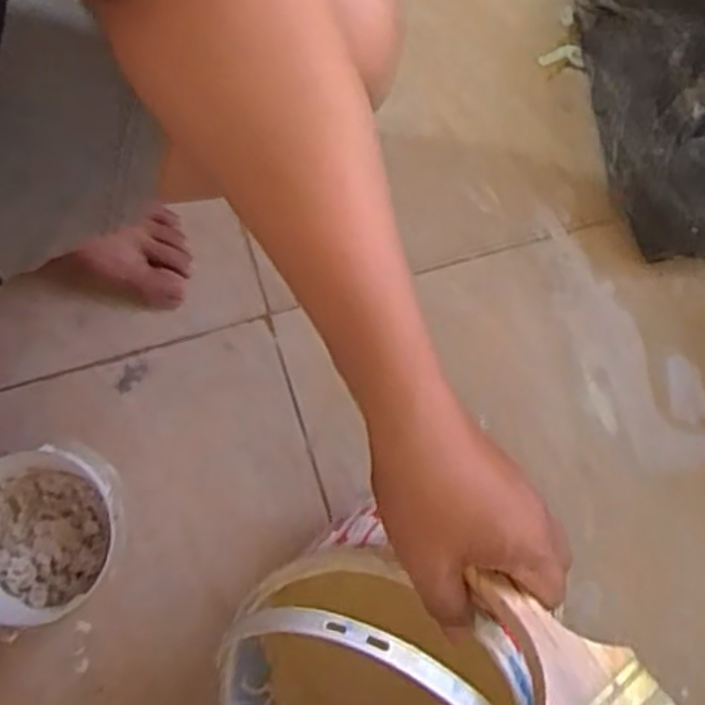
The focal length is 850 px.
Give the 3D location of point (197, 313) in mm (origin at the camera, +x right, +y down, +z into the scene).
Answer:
(-133, -33, 718)

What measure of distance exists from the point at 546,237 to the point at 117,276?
373 mm

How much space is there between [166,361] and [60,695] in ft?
0.892

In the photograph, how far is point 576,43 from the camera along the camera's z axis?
2.559 ft

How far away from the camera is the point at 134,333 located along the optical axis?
71.3cm

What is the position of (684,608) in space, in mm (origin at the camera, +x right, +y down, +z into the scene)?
(276, 212, 732)

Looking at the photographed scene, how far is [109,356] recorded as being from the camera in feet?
2.327

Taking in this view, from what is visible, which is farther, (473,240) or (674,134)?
(473,240)

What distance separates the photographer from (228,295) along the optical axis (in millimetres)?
719

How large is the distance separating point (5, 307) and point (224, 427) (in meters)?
0.218

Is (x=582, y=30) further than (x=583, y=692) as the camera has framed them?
Yes

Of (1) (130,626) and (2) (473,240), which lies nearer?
(1) (130,626)

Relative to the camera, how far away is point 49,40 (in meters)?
0.388

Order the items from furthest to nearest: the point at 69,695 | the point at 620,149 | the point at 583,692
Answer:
the point at 620,149 > the point at 69,695 > the point at 583,692

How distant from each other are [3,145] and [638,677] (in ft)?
1.318

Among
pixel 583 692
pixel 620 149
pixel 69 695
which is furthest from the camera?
pixel 620 149

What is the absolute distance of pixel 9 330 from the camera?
0.709 m

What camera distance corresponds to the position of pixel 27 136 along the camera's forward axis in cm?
41.5

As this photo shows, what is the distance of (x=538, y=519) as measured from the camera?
0.401 meters

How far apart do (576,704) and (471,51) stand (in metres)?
0.588

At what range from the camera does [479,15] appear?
0.791 meters

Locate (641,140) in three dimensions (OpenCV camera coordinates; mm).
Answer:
(239, -176, 708)

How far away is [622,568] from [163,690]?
1.321 feet
